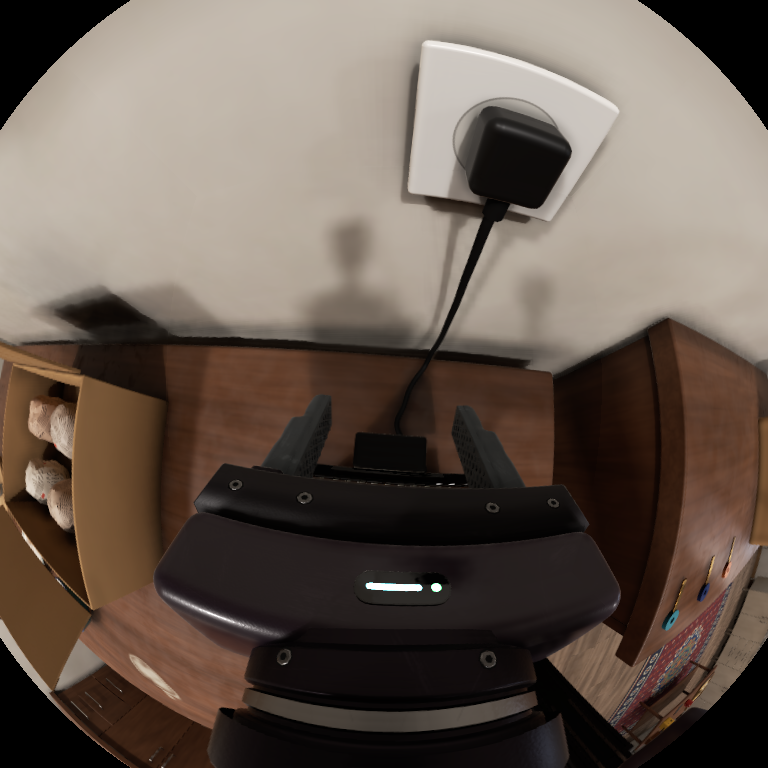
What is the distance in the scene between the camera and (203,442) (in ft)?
1.023

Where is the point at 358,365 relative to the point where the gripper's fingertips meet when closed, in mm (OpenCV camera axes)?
(-37, -41, 175)

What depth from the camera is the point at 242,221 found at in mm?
159

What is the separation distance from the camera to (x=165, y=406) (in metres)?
0.314

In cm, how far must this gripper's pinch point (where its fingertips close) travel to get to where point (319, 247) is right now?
14.0

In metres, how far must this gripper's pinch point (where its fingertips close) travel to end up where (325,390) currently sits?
0.184

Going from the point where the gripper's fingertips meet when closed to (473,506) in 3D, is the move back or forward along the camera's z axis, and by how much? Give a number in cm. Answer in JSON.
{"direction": "back", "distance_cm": 9.6}

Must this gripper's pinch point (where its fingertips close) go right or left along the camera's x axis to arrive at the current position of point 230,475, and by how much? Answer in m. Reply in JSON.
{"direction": "left", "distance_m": 0.050}

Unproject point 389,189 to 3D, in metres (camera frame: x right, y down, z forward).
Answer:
(0.003, -0.115, 0.136)

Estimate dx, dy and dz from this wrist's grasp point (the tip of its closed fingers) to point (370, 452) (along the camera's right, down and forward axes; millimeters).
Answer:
(-13, 18, -16)

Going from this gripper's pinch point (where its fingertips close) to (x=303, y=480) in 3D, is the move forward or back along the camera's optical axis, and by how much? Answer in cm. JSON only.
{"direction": "back", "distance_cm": 9.0}

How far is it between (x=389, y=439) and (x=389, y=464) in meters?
0.014

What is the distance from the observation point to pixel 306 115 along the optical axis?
8.5 cm

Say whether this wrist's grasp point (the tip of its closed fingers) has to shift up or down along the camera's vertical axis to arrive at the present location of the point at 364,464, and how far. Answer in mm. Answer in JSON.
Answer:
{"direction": "down", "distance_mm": 24}

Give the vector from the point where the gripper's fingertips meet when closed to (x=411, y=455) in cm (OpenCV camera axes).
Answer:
(0.9, 2.0, -1.7)

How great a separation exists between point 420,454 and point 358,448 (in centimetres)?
3.4

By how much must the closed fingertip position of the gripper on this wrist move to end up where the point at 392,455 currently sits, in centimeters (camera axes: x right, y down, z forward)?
(-0.1, 2.0, -1.7)

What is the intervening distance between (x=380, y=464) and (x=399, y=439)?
1.7cm

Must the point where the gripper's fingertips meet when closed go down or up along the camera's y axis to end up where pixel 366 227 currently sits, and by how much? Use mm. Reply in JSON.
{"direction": "up", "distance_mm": 127}

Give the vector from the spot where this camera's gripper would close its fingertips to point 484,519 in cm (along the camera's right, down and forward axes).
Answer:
(2.1, 1.7, -10.0)
